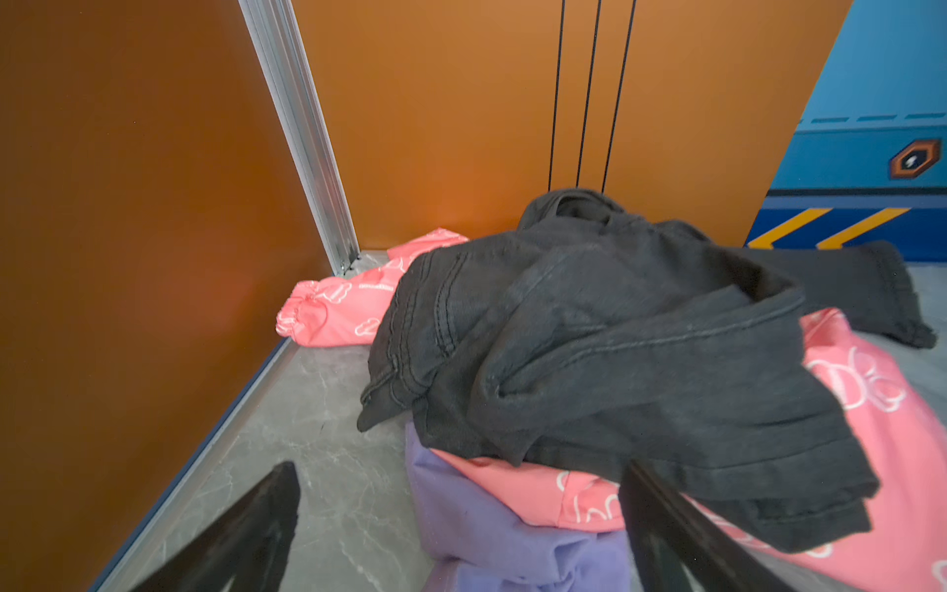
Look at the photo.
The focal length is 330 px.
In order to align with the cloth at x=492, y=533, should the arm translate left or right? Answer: Right
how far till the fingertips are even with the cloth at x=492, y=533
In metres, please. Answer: 0.052 metres
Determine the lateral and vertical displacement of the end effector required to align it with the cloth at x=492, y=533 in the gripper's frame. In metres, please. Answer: Right 0.018 metres, down 0.118 metres
